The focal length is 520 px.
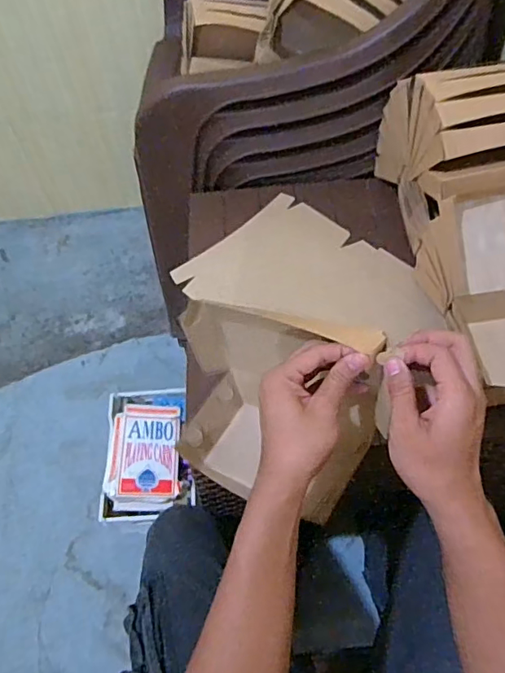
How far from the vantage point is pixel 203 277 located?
2.391 ft

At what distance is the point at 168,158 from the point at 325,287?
0.360 metres

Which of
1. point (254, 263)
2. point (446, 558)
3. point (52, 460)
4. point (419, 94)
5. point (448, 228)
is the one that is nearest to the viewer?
point (446, 558)

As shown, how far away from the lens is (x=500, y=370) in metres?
0.602

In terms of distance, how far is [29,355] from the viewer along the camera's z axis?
4.670 ft

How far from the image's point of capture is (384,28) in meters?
0.743

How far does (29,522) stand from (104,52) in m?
1.193

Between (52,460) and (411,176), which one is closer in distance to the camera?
(411,176)

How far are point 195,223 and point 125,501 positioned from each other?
0.613m

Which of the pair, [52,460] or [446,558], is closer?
[446,558]

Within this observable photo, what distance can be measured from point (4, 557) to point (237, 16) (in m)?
1.198

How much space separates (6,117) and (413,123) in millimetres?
1303

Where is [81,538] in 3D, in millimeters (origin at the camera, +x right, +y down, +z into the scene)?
(-386, 458, 1130)

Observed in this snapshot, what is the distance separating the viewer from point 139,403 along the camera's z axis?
3.964 feet

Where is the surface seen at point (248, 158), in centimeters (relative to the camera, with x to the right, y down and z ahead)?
(-0.8, -27.7, 83.5)

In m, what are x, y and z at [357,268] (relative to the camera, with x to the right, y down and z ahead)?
(0.144, -0.091, 0.728)

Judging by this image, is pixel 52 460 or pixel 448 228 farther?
pixel 52 460

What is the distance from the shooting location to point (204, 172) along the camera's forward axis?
0.847m

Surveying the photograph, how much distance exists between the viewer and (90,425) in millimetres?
1316

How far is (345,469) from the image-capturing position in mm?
510

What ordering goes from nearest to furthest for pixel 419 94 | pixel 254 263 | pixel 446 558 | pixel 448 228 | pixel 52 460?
pixel 446 558 → pixel 448 228 → pixel 419 94 → pixel 254 263 → pixel 52 460

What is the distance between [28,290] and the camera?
1.566 meters

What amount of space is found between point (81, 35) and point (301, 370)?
1.292 m
